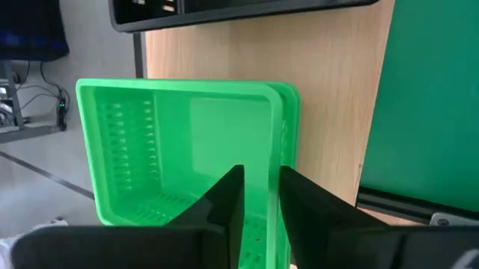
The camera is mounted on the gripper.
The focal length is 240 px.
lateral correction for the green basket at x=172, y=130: left
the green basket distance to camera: 8 in
